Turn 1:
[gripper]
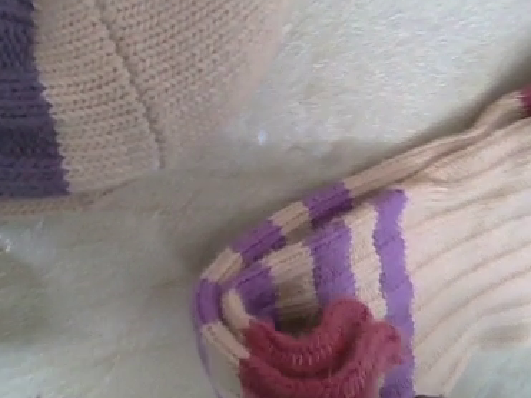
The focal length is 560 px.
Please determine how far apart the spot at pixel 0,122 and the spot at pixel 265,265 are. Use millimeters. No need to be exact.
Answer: 62mm
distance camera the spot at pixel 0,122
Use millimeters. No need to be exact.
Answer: 70mm
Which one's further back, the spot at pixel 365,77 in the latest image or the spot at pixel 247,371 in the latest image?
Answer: The spot at pixel 365,77 in the latest image
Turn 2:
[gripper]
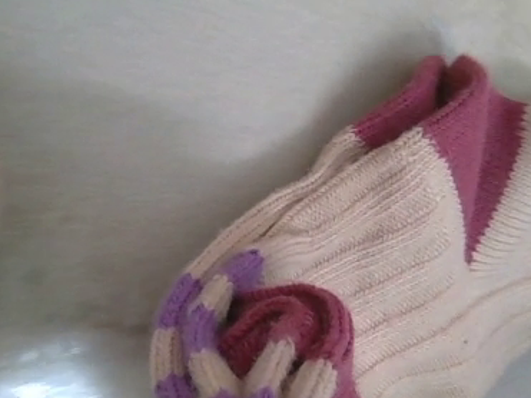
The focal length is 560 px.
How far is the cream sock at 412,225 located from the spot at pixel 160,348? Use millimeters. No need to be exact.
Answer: 74mm
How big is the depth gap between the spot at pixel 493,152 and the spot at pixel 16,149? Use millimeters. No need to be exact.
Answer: 57mm
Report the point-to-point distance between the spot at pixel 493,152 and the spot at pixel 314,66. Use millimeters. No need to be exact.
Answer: 61mm
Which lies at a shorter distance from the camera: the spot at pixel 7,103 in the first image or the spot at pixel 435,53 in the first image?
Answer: The spot at pixel 7,103 in the first image
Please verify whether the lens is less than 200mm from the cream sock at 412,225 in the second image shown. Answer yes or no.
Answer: Yes
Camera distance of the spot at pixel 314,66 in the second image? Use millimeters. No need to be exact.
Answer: 133mm
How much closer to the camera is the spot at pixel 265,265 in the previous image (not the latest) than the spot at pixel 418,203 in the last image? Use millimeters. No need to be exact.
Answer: 21mm
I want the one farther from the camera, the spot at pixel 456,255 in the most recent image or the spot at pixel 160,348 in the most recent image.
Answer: The spot at pixel 456,255 in the most recent image
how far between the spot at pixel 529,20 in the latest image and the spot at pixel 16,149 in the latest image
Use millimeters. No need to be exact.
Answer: 146mm
